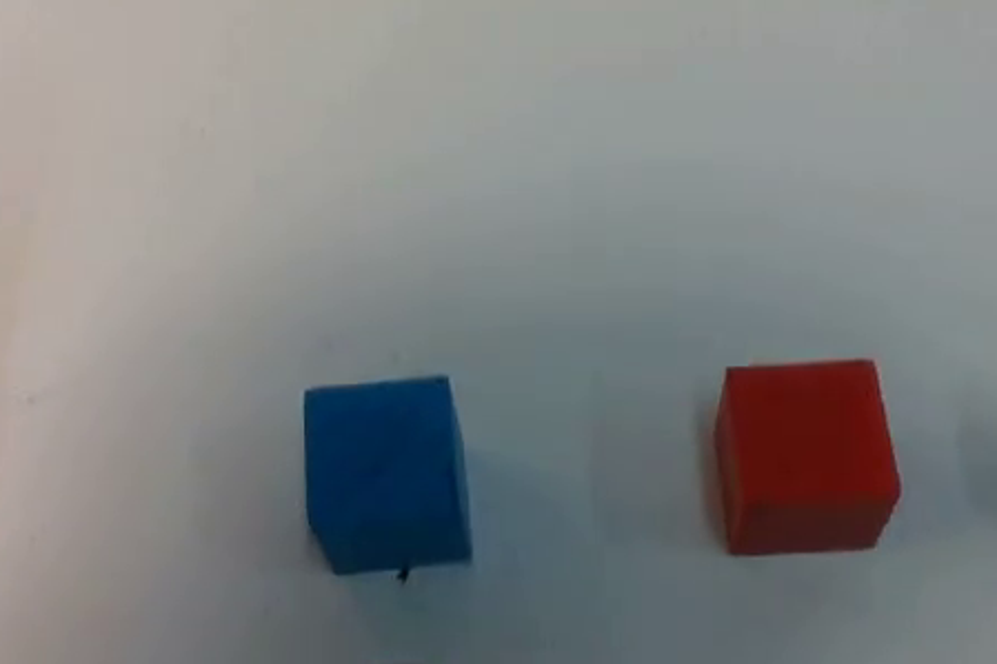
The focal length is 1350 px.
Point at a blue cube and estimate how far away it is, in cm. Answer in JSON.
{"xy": [389, 509], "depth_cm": 40.8}
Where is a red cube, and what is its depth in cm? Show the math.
Position in the image: (807, 467)
Edge pixels: (801, 365), (814, 552)
Apparent size = √((814 − 801)² + (552 − 365)²) = 187 px
Actual size ≈ 6.1 cm
Depth = focal length × actual size ÷ apparent size = 1350 × 6.1 ÷ 187 = 44.0 cm
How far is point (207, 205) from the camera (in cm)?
53.5
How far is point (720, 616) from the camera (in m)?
0.44
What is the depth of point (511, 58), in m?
0.56
